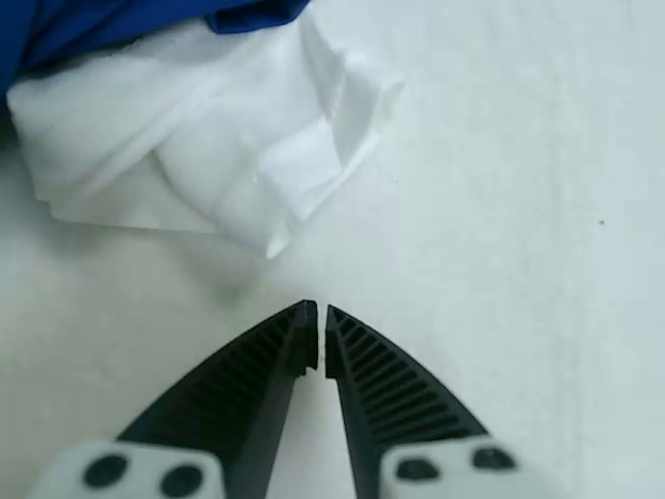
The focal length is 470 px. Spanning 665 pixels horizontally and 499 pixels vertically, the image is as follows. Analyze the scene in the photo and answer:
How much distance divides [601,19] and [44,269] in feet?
0.620

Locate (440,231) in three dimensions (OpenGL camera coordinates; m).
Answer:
(0.030, 0.006, -0.143)

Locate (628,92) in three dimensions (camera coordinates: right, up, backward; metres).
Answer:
(0.089, 0.049, -0.147)

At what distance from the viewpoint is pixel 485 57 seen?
0.147 metres

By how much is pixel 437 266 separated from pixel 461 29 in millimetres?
73

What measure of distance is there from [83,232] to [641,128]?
175 mm

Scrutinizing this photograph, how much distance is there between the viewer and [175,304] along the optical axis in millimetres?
142

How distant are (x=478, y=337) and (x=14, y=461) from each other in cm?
14.1

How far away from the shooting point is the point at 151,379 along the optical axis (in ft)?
0.460

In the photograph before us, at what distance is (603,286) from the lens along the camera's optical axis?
14.2cm

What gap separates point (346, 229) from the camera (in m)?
0.143

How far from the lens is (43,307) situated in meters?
0.141

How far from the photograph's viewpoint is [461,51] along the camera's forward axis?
14.7 cm

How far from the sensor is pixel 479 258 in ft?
0.467
